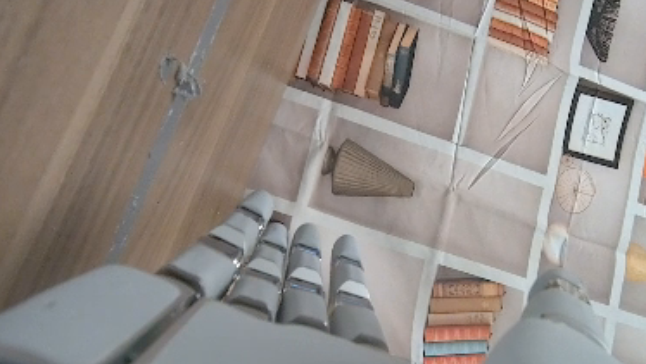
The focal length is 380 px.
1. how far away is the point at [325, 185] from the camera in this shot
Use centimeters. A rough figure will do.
54
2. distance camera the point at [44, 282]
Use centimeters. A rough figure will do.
20
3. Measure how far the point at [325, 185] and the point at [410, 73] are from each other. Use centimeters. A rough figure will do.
20
